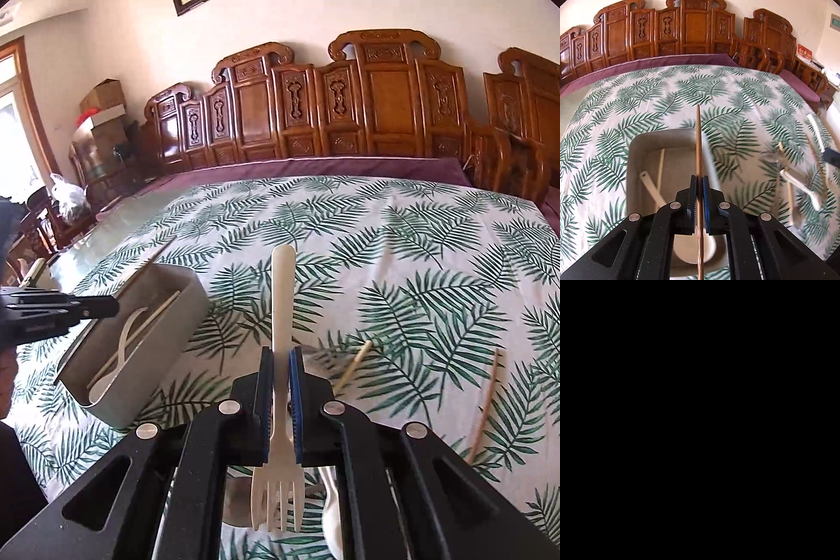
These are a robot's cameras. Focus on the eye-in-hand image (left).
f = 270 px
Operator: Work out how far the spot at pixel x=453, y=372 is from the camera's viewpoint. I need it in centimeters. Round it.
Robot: 19 centimeters
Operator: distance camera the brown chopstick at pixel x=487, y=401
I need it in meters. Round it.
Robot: 0.16 meters
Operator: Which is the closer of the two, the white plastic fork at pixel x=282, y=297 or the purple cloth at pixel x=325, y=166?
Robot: the white plastic fork
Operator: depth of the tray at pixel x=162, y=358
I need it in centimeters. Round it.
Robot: 25 centimeters
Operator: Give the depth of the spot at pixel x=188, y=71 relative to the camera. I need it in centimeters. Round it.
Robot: 122 centimeters
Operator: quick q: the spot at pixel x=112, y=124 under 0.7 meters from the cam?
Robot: no
